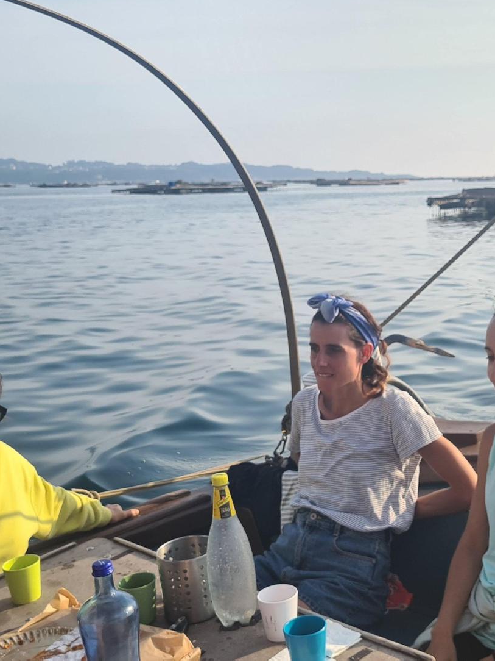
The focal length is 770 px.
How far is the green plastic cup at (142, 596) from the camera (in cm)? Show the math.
Opposite edges: (141, 571), (141, 623)
Physical span ≈ 12.9 cm
Apparent span = 623 - 571 = 52 px
Distance = focal length × physical span / apparent span = 770 × 12.9 / 52 = 191.0 cm
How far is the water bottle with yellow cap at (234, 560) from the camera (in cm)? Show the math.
Opposite edges: (217, 473), (237, 625)
Physical span ≈ 37.1 cm
Apparent span = √((237 - 217)² + (625 - 473)²) = 153 px
Distance = focal length × physical span / apparent span = 770 × 37.1 / 153 = 186.7 cm
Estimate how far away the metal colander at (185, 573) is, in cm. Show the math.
Opposite edges: (182, 536), (190, 624)
Physical span ≈ 21.3 cm
Apparent span = √((190 - 182)² + (624 - 536)²) = 88 px
Distance = focal length × physical span / apparent span = 770 × 21.3 / 88 = 186.4 cm
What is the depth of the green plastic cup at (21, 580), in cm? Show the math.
Opposite edges: (22, 555), (21, 605)
Physical span ≈ 12.9 cm
Apparent span = √((22 - 21)² + (605 - 555)²) = 50 px
Distance = focal length × physical span / apparent span = 770 × 12.9 / 50 = 198.7 cm
